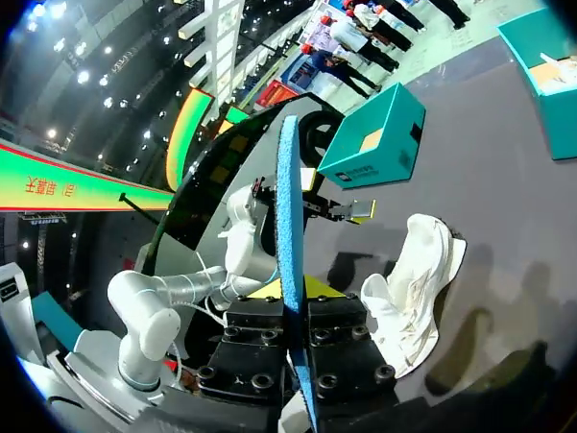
Q: what's the real distance the spot at <366, 253> to the shoe at <417, 280>
Round it.
A: 0.3 meters.
Q: What's the spatial distance between the spot at <212, 219> and the spot at <177, 236>? Round it.
A: 0.6 meters.
Q: distance from the spot at <261, 132> to the spot at <397, 101>? Round it.
A: 2.4 meters.
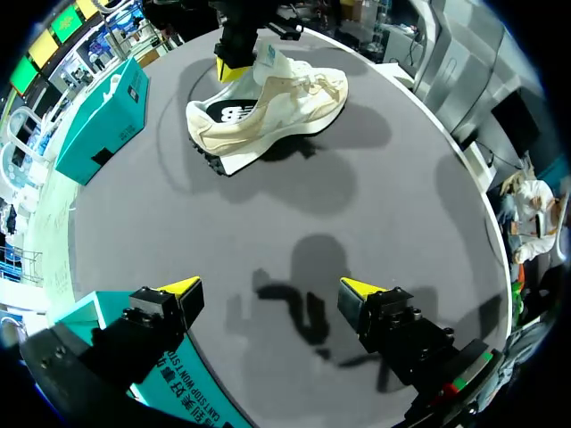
Q: what's the real distance the spot at <343, 122> to the spot at <313, 338>
Round it.
A: 0.3 meters.
Q: What's the spatial distance between the spot at <405, 87> and the shoe at <268, 108>? Round it.
A: 0.4 meters.
Q: distance from the raised tongue at <268, 58> to the spot at <312, 288>? Round it.
A: 0.3 meters.
